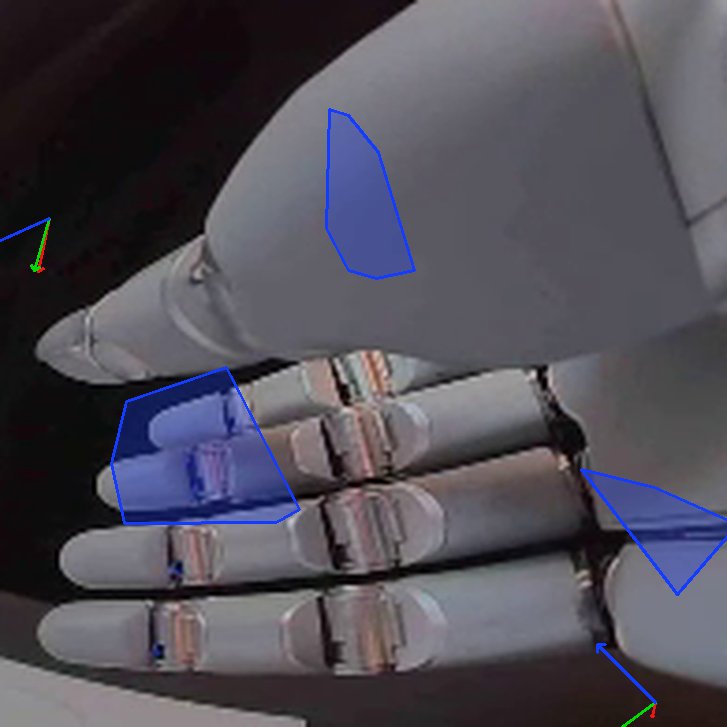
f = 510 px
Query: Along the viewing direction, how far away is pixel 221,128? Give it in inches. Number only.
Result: 26.5
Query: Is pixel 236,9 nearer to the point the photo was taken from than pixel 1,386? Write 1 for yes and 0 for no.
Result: 0
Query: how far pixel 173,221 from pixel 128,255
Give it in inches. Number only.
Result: 2.7
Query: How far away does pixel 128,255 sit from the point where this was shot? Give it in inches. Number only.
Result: 24.9
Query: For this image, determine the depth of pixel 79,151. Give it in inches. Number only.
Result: 26.1
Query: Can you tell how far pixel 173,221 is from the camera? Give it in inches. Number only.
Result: 25.3
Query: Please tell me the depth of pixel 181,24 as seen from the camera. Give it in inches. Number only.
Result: 28.1
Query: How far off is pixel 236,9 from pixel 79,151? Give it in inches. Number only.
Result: 13.7
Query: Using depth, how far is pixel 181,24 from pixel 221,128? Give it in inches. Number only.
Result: 10.0
